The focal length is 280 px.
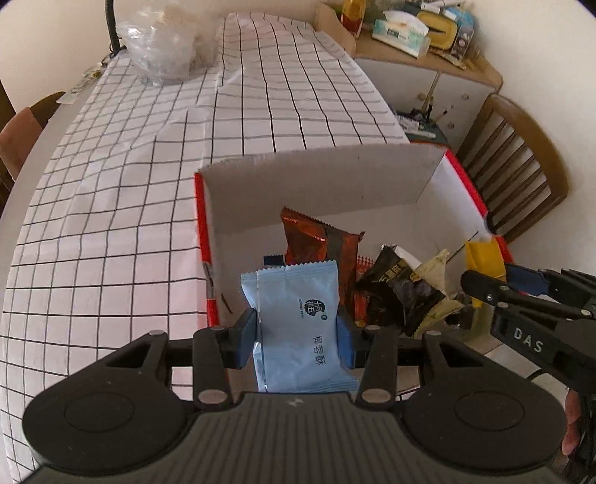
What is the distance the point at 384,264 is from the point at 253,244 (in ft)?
0.497

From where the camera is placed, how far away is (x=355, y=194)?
0.329 meters

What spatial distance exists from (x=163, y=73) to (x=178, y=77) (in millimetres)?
37

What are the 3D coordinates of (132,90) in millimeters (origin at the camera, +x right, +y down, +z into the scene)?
(-382, -370, 493)

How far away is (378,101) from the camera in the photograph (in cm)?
49.7

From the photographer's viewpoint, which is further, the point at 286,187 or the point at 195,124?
the point at 195,124

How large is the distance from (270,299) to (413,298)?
146mm

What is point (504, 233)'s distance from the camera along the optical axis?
758 mm

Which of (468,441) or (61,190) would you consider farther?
(61,190)

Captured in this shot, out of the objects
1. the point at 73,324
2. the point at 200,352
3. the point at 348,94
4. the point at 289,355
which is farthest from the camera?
the point at 348,94

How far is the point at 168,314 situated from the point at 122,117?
0.429 metres

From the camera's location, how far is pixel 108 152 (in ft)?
1.269

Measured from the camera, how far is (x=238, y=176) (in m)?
0.257

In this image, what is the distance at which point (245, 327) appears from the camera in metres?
0.117

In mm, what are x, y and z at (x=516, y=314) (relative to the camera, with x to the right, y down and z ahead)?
(122, 37, 115)

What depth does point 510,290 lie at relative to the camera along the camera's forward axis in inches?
5.64

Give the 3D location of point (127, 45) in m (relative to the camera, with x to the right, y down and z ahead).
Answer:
(-0.363, -0.439, 0.397)

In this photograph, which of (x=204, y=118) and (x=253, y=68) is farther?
(x=253, y=68)

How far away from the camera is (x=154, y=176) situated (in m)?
0.368

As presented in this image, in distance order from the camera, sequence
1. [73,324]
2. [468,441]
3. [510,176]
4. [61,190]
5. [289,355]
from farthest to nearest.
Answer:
1. [510,176]
2. [61,190]
3. [73,324]
4. [289,355]
5. [468,441]

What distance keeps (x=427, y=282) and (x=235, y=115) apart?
15.31 inches

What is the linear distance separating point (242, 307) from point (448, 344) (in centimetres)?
23.6

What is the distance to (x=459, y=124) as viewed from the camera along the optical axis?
0.819m
